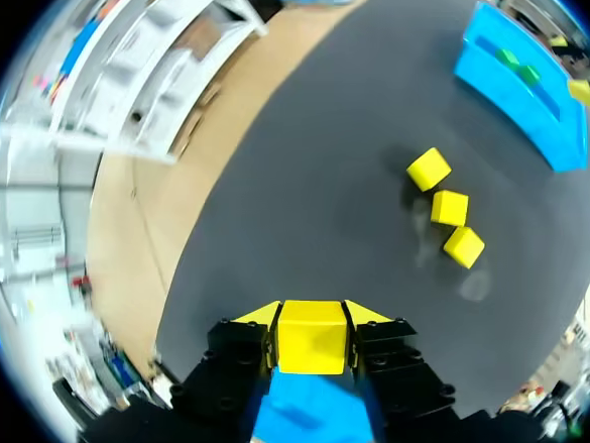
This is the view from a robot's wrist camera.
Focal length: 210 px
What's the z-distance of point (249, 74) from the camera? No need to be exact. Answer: Roughly 108 centimeters from the viewpoint.
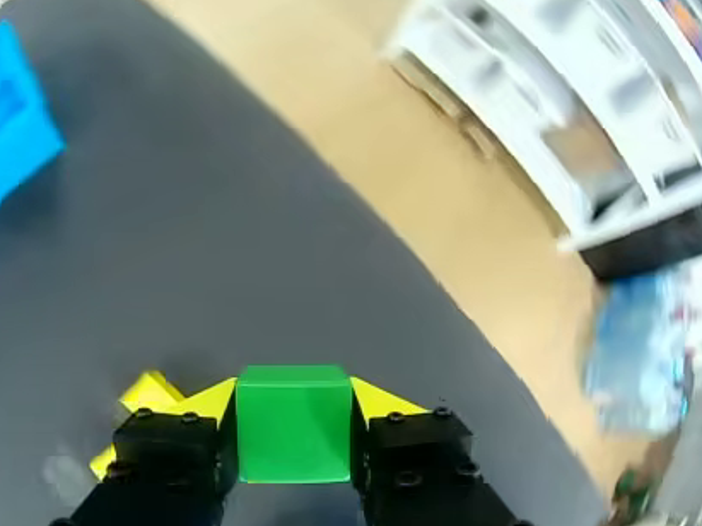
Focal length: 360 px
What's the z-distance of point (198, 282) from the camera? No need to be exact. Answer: Roughly 25 centimeters from the viewpoint.
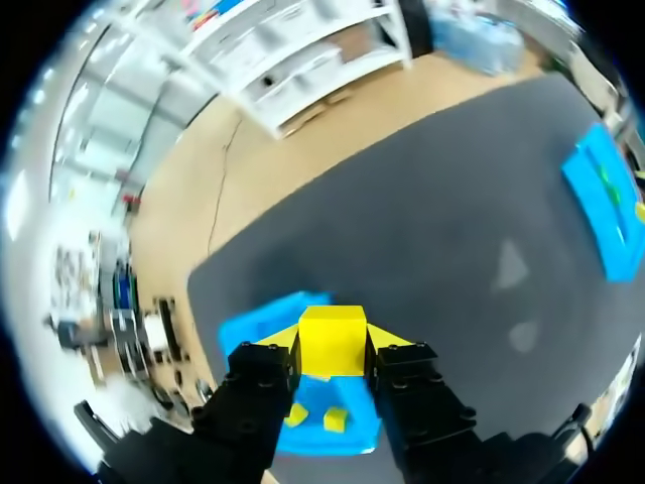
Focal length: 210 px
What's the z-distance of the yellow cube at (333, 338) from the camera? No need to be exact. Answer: Roughly 10 centimeters from the viewpoint.
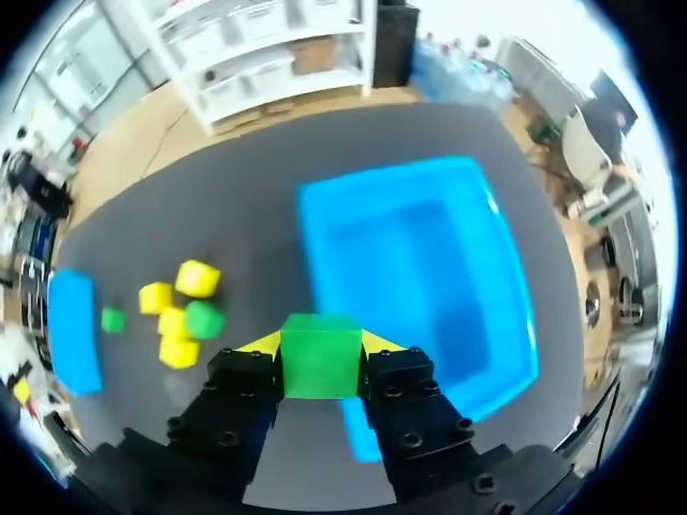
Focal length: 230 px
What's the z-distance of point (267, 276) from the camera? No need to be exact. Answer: Roughly 24 centimeters from the viewpoint.
